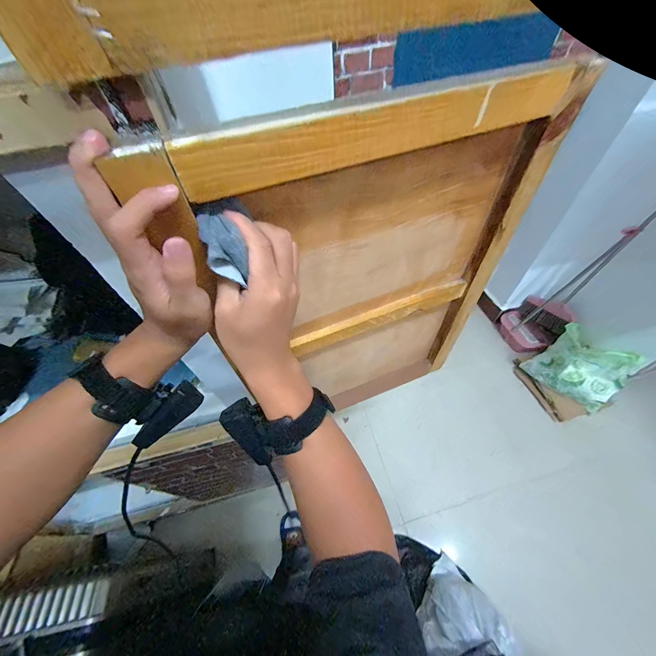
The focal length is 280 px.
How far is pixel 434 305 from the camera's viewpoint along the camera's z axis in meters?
0.450

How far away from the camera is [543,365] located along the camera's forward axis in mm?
1395

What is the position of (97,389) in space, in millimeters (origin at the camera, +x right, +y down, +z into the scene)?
(-192, 51, 232)

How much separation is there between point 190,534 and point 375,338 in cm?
125.3

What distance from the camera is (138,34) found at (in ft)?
0.444

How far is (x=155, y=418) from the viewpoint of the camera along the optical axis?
0.278 m

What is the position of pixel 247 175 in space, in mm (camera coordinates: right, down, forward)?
(-59, -112, 205)

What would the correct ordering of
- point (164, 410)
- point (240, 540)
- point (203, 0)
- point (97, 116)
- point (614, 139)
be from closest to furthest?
1. point (203, 0)
2. point (97, 116)
3. point (164, 410)
4. point (614, 139)
5. point (240, 540)

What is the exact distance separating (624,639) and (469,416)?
918mm

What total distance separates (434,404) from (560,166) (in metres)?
1.178

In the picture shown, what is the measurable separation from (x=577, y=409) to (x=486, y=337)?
1.709 ft

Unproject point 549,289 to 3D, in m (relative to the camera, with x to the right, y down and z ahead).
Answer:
(1.211, -0.208, 1.519)

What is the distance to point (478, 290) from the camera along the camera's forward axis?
46.1cm

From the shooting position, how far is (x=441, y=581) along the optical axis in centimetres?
92.5

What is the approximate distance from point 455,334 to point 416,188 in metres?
0.353

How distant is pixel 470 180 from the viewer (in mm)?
308

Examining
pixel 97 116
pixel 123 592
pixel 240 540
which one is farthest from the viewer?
pixel 240 540

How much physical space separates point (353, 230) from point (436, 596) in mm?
1152

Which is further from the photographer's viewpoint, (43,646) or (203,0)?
(43,646)

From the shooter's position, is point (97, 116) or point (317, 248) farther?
point (317, 248)

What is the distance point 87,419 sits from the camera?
0.230 m

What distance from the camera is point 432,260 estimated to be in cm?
38.7

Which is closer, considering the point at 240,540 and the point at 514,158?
the point at 514,158
